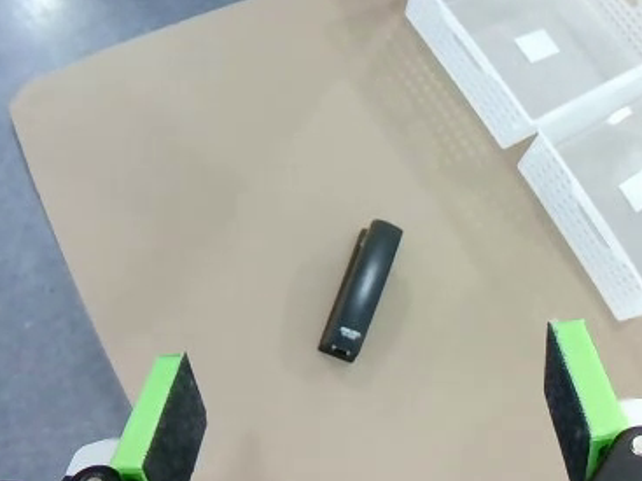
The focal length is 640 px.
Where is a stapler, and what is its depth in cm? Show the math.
Pixel: (361, 291)
Edge pixels: (335, 358), (385, 221)
Span in the image = sqrt((385 - 335)**2 + (358 - 221)**2) = 146 px
Physical span ~ 12.0 cm
Depth = focal length * physical span / span in the image = 640 * 12.0 / 146 = 52.6 cm
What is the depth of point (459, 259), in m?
0.58
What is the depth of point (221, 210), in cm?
56.2
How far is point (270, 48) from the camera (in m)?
0.65
